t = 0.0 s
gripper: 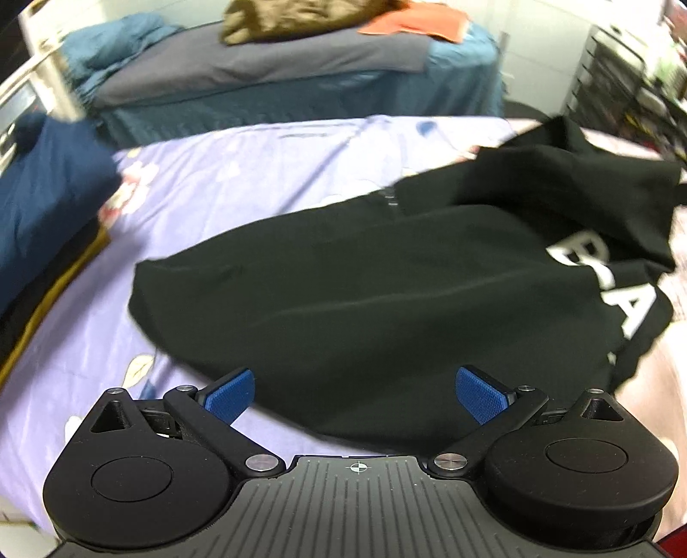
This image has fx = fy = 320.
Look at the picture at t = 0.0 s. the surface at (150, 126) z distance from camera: 79.6 centimeters
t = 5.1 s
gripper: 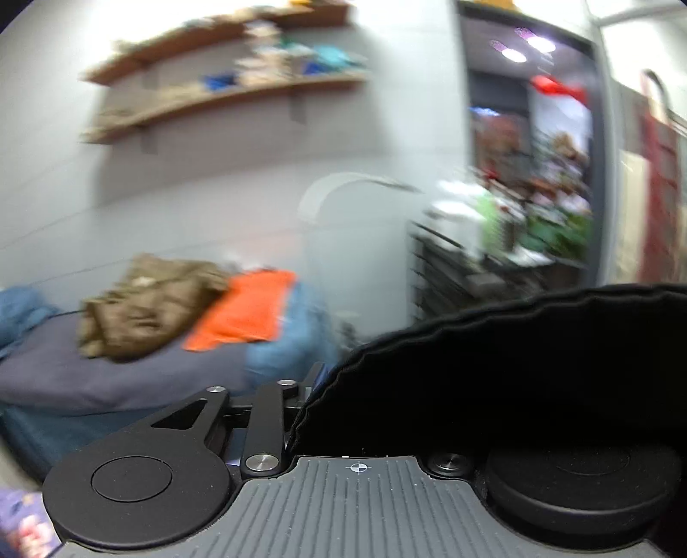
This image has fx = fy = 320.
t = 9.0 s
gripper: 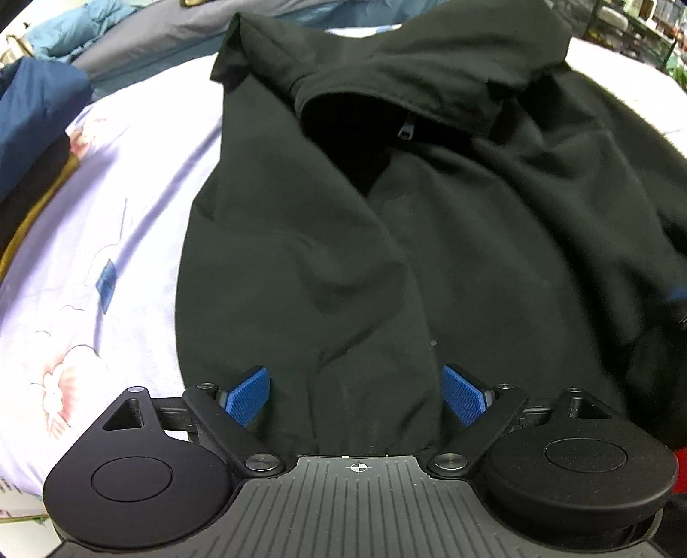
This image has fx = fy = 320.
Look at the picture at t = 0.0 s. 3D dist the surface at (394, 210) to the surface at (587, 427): 27.8 centimeters
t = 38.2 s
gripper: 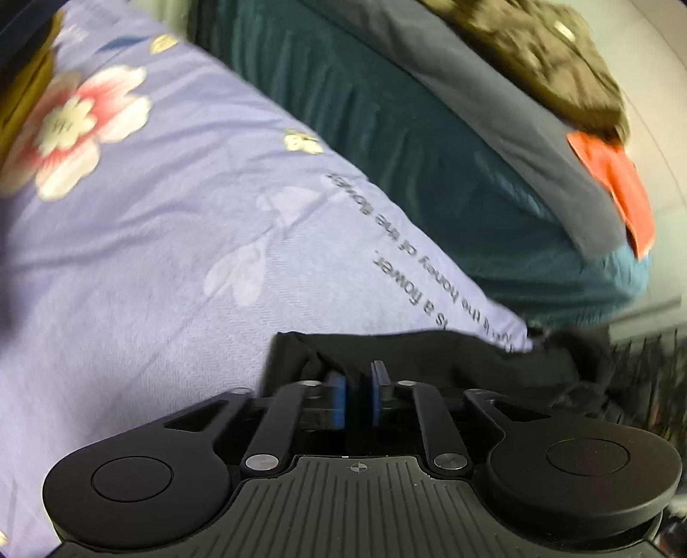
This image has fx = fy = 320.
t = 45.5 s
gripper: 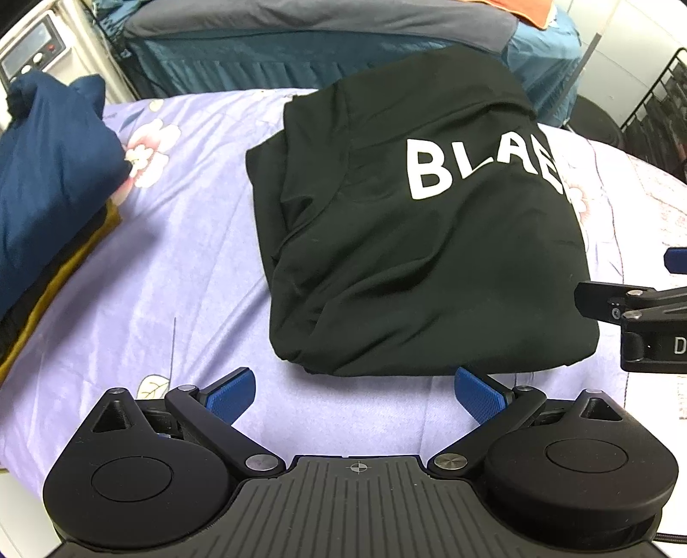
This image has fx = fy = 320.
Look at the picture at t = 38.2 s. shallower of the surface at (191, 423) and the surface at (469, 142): The surface at (191, 423)
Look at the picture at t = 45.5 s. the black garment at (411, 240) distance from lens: 23.6 centimeters
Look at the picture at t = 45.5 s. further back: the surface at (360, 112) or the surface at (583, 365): The surface at (360, 112)
